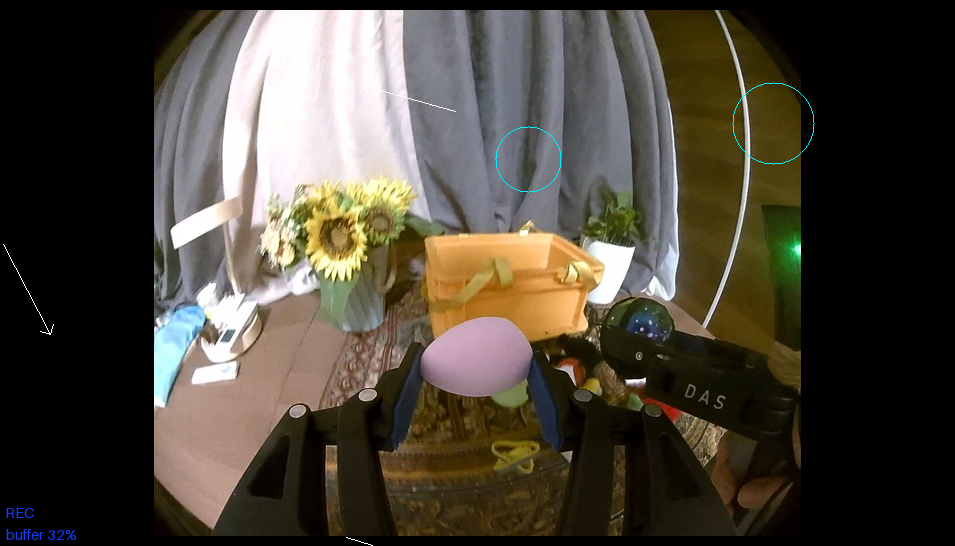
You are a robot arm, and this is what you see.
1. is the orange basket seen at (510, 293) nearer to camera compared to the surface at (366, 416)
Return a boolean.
False
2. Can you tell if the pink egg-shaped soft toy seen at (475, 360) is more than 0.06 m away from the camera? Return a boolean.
True
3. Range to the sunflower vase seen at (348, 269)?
Around 0.296 m.
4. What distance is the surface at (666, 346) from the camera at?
Around 0.100 m.
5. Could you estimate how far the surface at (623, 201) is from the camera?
Around 0.507 m.
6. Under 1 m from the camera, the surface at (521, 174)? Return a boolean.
True
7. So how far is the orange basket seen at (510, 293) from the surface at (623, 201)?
Around 0.408 m.
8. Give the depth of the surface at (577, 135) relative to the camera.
Around 0.511 m.
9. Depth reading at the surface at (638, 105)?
Around 0.389 m.
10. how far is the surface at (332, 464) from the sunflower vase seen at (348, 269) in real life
Around 0.254 m.
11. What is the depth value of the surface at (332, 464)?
Around 0.201 m.
